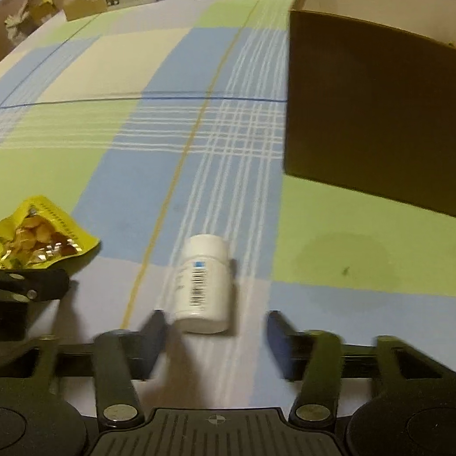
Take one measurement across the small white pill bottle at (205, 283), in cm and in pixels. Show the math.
Actual size ≈ 2.6 cm
Opposite edges: (176, 282), (231, 285)
Size in pixels = √((231 − 176)² + (285 − 282)²) = 55 px
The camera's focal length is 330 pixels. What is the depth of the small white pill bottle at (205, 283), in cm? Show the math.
Distance = focal length × actual size / size in pixels = 330 × 2.6 / 55 = 15.6 cm
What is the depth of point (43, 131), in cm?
29.2
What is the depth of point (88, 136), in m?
0.275
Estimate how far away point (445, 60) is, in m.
0.113
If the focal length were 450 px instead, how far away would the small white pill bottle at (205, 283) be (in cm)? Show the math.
Distance = focal length × actual size / size in pixels = 450 × 2.6 / 55 = 21.3 cm
